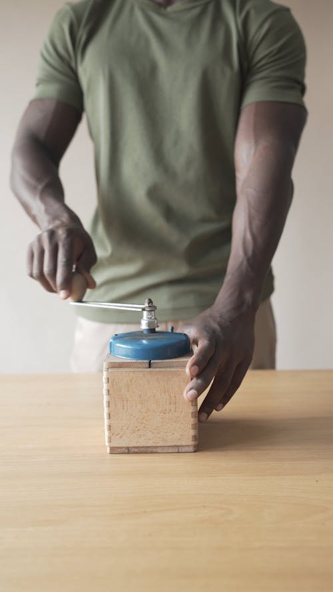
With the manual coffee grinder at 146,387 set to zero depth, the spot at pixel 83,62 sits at 0.56 m.
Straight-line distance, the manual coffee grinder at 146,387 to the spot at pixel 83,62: 0.78 m.
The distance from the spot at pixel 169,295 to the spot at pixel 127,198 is 0.19 m.
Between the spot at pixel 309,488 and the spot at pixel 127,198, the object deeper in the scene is the spot at pixel 127,198.
